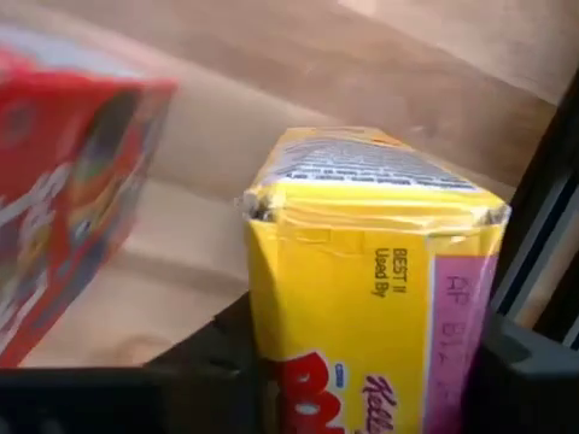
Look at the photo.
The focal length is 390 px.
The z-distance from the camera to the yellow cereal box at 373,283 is 63 mm.
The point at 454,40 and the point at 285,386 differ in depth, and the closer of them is the point at 285,386.
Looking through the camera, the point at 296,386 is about 68 mm away.
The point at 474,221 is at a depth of 60 mm.
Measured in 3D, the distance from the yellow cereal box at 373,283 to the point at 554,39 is 194 mm.
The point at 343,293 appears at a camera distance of 63 mm.
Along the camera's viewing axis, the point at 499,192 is 207 mm out.
